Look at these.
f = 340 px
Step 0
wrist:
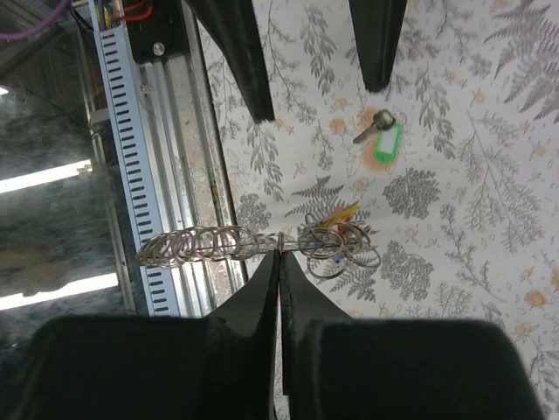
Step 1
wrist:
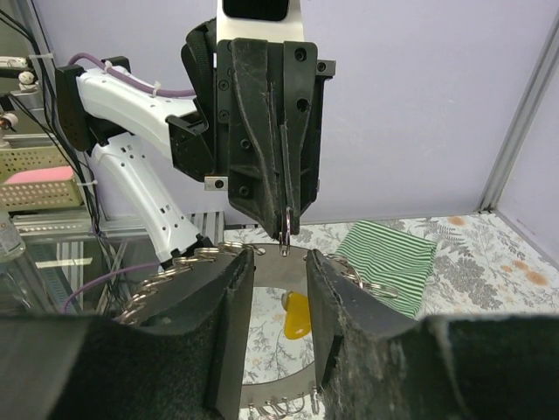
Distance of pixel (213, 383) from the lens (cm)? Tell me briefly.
It's roughly 6.2 centimetres from the lens.
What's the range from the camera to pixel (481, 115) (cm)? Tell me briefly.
It's 80.0 centimetres away.
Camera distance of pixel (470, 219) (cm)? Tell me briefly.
About 86.7 centimetres.
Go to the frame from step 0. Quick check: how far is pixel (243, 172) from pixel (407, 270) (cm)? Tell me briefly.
It comes to 22.4 centimetres.
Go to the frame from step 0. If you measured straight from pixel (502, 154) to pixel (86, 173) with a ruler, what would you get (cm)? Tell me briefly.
Approximately 50.2 centimetres.
